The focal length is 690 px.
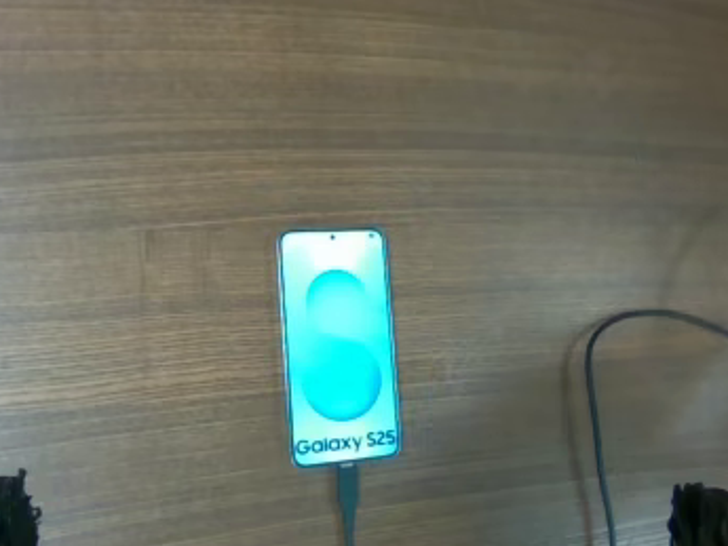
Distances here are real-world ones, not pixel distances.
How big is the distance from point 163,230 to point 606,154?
33.0cm

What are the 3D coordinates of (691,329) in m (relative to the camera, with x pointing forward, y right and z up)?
(0.523, 0.251, -0.044)

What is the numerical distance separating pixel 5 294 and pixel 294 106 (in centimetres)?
20.9

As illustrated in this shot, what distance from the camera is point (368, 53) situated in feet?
1.545

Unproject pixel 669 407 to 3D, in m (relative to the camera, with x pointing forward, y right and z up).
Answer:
(0.508, 0.229, -0.101)

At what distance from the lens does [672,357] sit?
0.514m

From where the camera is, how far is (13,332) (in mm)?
384

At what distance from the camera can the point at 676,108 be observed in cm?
54.6

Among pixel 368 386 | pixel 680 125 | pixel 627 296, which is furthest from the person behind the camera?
pixel 680 125

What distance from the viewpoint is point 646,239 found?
52.1 centimetres

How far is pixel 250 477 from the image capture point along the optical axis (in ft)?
1.353

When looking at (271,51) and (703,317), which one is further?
(703,317)

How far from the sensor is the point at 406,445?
1.456ft

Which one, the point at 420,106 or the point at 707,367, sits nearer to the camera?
the point at 420,106

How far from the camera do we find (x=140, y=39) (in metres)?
0.426

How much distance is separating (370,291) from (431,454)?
114 millimetres

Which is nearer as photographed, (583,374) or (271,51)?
(271,51)

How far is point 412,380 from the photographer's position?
451mm

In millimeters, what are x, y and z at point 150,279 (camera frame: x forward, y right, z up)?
(410, -127, -4)

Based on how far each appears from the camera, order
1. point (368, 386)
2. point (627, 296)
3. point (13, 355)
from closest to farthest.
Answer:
point (13, 355), point (368, 386), point (627, 296)

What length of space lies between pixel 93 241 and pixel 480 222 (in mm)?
253

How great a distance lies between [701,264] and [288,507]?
364mm

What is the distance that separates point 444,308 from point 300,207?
0.118 meters
